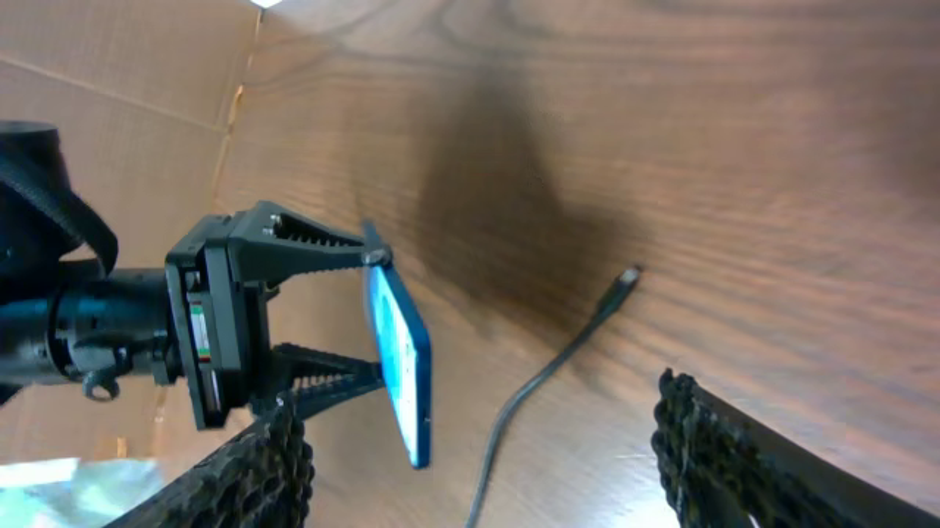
Does the direction the gripper faces take it within 3 centimetres of the phone?
no

how far do I still have to push forward to be even with the phone
Report lengths in centimetres. Write numbers in words.
twelve centimetres

